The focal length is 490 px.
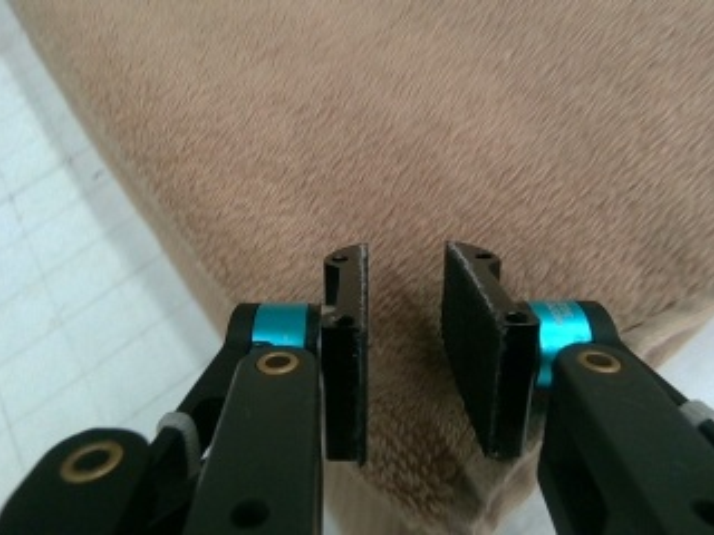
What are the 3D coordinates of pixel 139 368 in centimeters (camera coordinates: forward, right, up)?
(13.4, -6.0, -2.8)

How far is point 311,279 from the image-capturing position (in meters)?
0.123

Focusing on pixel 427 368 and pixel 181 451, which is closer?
pixel 181 451

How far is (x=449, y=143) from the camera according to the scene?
0.468ft

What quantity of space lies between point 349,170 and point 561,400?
0.313ft

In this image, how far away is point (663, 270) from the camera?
0.102 meters

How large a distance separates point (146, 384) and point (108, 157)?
84 mm

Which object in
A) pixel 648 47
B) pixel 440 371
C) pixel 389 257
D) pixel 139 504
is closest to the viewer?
pixel 139 504

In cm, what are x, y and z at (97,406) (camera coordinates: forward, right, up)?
(13.1, -7.1, -3.8)

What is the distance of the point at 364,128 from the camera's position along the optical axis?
0.154 metres

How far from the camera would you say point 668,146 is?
0.123 m

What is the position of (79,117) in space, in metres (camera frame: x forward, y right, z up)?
(0.179, -0.103, 0.056)

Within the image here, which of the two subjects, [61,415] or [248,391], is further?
[61,415]

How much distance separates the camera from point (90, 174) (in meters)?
0.167

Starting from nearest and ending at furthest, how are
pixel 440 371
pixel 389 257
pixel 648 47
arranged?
pixel 440 371 → pixel 389 257 → pixel 648 47

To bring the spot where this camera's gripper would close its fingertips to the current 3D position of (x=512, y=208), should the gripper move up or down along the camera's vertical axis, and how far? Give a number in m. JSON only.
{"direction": "up", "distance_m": 0.021}

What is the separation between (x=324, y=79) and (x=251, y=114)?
0.093 ft

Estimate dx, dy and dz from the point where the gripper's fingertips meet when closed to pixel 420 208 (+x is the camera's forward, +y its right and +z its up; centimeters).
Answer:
(1.8, 0.8, 2.2)

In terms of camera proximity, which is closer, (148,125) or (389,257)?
(389,257)

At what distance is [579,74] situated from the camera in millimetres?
148

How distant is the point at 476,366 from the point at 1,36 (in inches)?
9.61

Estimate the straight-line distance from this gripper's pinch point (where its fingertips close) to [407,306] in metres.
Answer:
0.004

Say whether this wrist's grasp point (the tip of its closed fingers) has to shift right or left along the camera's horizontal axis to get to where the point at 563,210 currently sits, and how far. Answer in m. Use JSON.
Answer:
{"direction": "right", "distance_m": 0.042}

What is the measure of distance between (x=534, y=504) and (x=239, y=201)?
108 mm

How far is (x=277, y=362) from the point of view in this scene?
71 millimetres

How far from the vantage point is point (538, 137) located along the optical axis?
136 mm
